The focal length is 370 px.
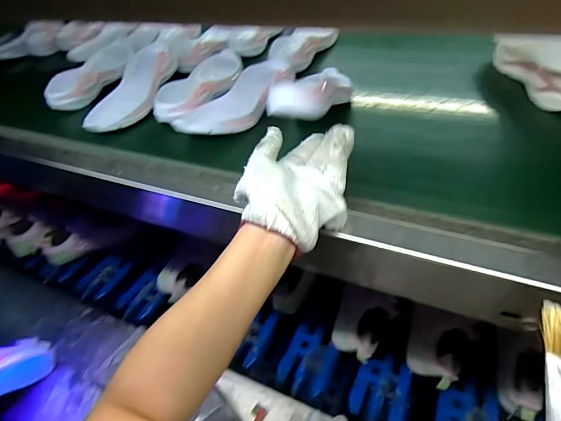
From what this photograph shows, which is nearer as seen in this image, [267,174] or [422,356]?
[267,174]

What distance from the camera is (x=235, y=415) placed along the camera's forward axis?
2.027ft

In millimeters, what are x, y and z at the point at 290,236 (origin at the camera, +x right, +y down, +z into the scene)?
(9, 24, 337)

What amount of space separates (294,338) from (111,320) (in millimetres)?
427

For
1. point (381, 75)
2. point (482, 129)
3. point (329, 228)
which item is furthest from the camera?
point (381, 75)

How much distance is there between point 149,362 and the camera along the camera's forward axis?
1.007 feet

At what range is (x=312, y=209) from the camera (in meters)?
0.35

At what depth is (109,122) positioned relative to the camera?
0.58 m

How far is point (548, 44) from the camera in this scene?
511 millimetres

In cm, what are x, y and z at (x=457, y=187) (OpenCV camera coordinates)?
(20.5, -2.6, 42.8)

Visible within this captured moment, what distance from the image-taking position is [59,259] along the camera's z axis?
961 mm

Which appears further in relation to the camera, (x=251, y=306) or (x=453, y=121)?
(x=453, y=121)

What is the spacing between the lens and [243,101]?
0.61 metres

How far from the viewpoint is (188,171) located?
1.641ft

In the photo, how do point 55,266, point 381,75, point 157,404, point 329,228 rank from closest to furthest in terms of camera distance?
point 157,404, point 329,228, point 381,75, point 55,266

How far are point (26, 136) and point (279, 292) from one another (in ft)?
1.78

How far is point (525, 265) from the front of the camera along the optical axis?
332 millimetres

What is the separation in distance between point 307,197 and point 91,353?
678mm

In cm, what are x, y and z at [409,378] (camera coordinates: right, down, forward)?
(23.9, 30.9, 68.2)

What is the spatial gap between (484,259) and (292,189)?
7.50 inches

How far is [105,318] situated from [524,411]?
823mm

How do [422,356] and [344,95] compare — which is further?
[422,356]

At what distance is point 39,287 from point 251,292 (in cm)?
86.3
